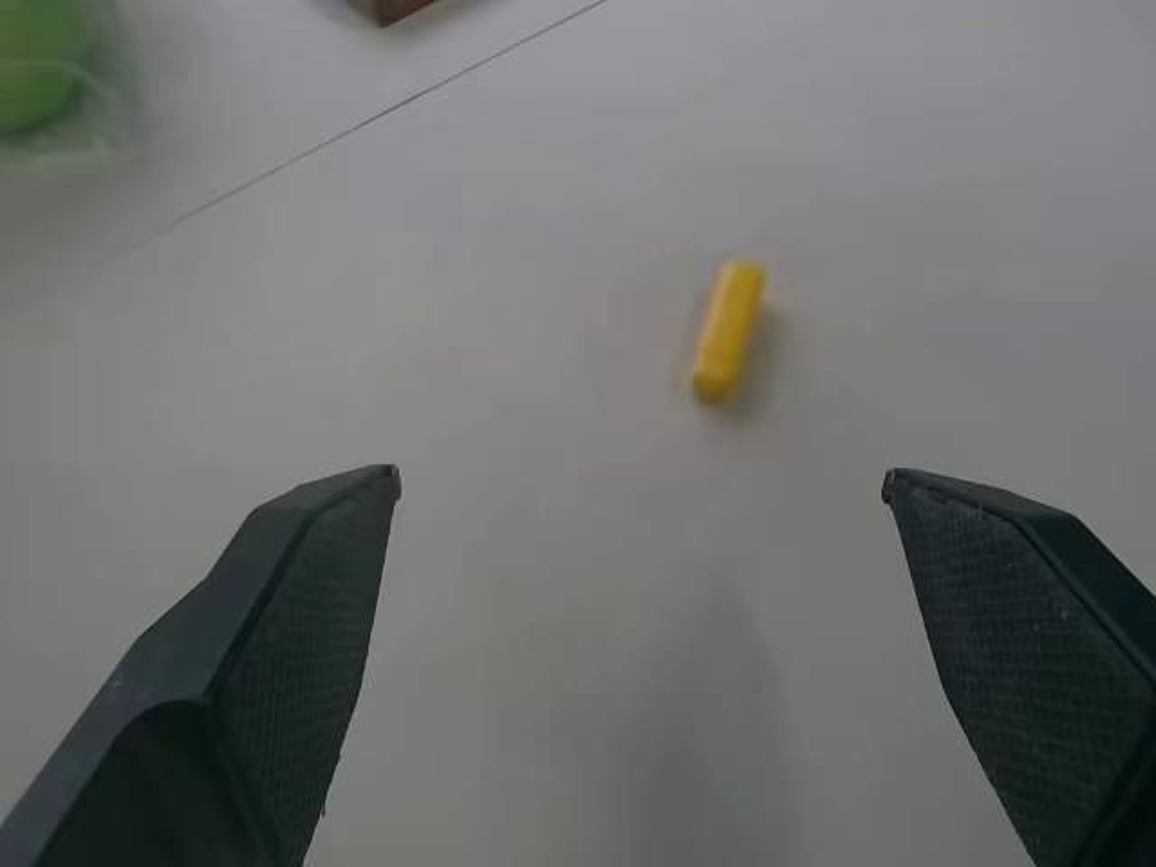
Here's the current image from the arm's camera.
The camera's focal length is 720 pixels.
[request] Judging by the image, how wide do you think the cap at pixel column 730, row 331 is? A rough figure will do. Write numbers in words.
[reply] twelve millimetres
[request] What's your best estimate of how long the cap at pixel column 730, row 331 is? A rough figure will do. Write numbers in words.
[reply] thirty-six millimetres
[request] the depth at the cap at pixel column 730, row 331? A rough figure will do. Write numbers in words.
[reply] one hundred sixty-three millimetres
